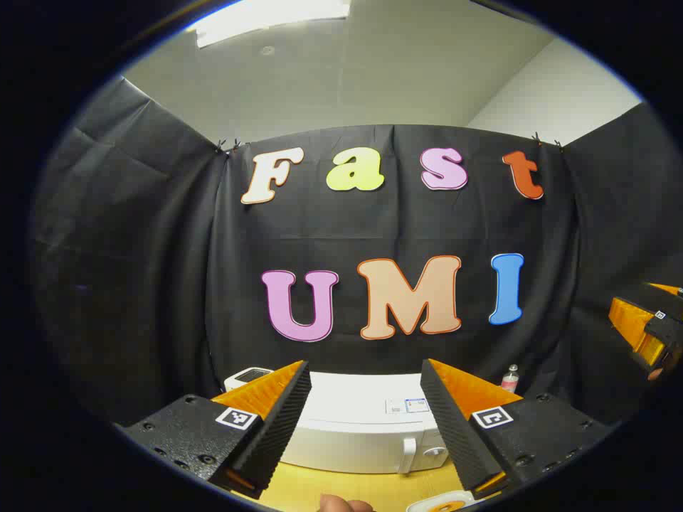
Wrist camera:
the dark screen at pixel (249,375) depth estimate:
634 mm
est. distance pixel (382,392) to the dark screen at pixel (249,375):
474 mm
depth of pixel (525,303):
621 mm
pixel (315,193) z distance from camera:
865 mm
pixel (432,345) depth:
667 mm
viewer distance to pixel (382,392):
425 mm
the white microwave oven at pixel (358,427) range from camera:
292 mm
pixel (220,241) observed depth:
878 mm
